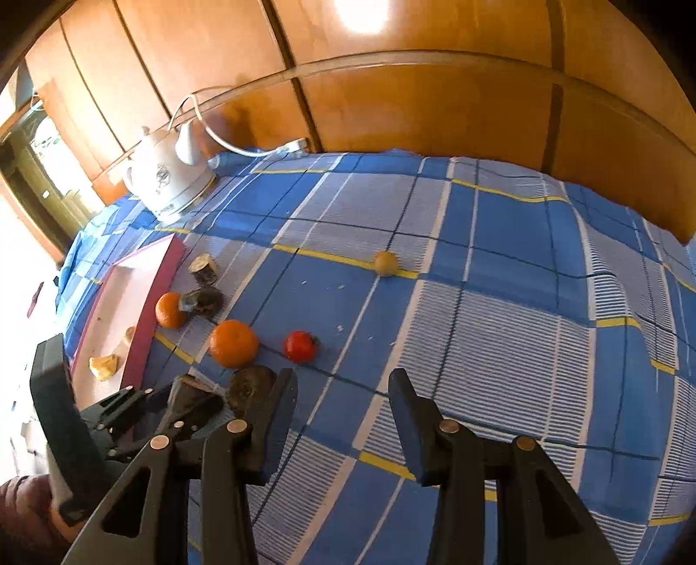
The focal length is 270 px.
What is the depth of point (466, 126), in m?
0.29
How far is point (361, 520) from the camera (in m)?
0.13
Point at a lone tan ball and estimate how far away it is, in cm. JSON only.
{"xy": [385, 263], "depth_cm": 22.9}
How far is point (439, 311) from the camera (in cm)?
20.9
